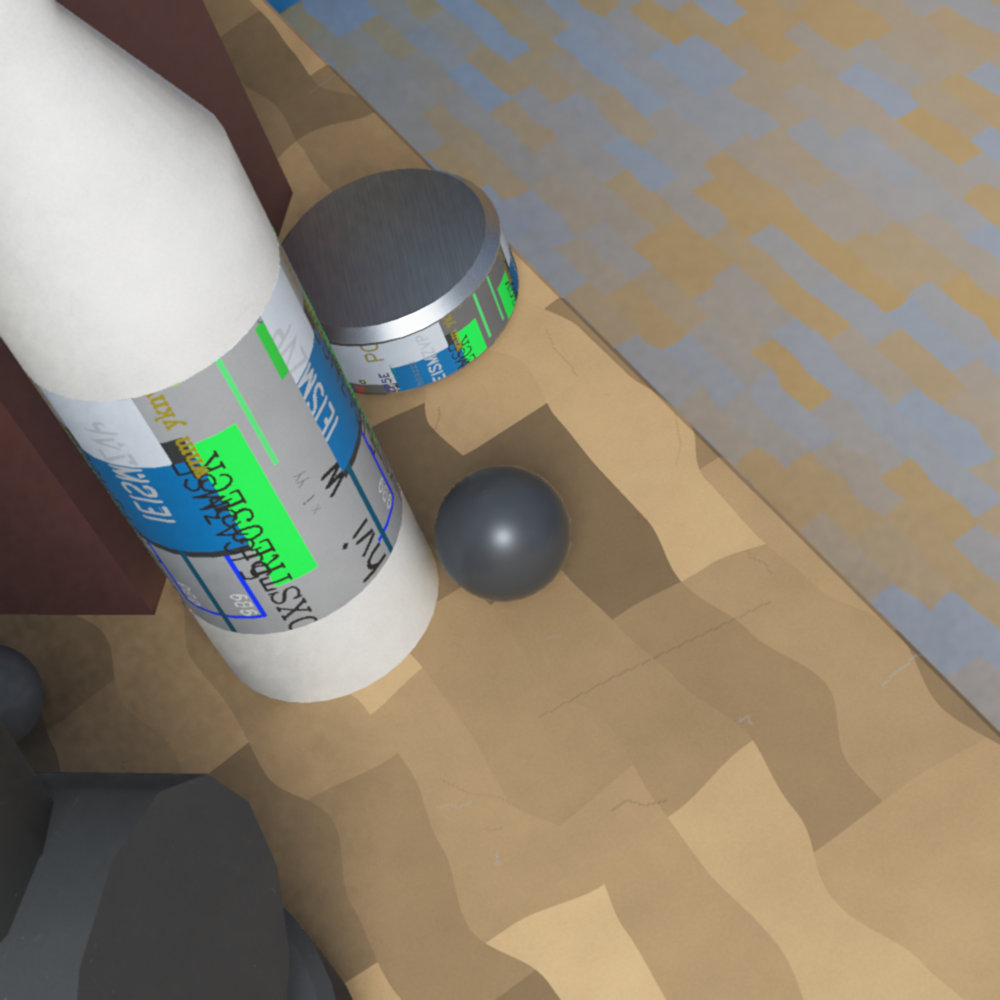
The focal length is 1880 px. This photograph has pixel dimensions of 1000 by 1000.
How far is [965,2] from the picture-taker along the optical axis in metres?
2.087

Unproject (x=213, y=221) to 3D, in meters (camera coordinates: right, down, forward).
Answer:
(-0.070, -0.068, 0.458)

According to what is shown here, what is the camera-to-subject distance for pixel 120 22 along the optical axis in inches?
24.20

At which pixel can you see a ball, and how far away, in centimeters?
(503, 533), 56.4 centimeters

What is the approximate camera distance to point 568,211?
6.722 feet

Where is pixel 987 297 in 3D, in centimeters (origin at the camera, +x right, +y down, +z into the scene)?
(47.4, -19.7, 182.4)

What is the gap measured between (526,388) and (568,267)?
1.365 meters

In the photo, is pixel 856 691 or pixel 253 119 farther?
pixel 253 119

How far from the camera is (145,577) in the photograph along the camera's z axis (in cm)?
62.5

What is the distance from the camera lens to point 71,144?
433 mm

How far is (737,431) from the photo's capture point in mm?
1803

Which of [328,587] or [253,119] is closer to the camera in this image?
[328,587]

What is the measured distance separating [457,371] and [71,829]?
0.942ft

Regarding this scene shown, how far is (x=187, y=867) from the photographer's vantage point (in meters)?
0.426

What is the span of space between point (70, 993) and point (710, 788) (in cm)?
21.8

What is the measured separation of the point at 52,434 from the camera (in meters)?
0.571

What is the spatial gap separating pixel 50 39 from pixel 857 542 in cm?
134.1

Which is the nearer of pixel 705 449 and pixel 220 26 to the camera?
pixel 705 449
